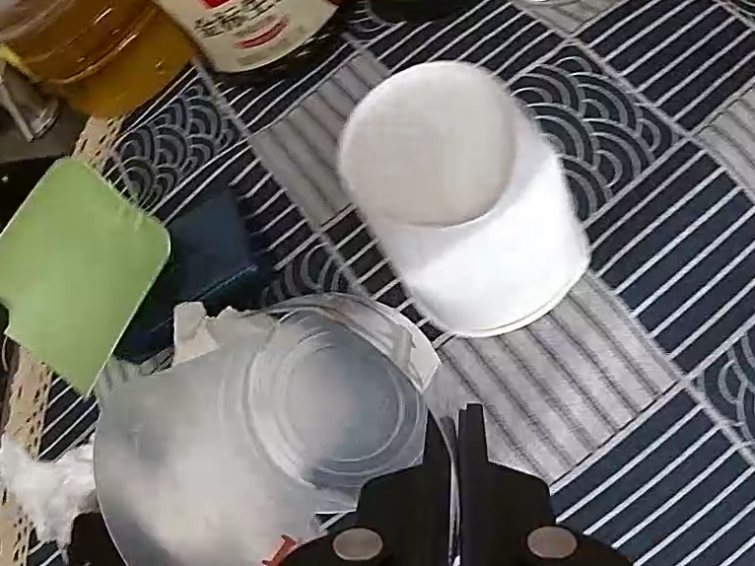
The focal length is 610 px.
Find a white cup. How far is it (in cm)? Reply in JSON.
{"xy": [457, 185], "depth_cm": 16.0}
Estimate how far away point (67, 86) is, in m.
0.297
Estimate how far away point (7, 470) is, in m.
0.207
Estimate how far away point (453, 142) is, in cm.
16.3
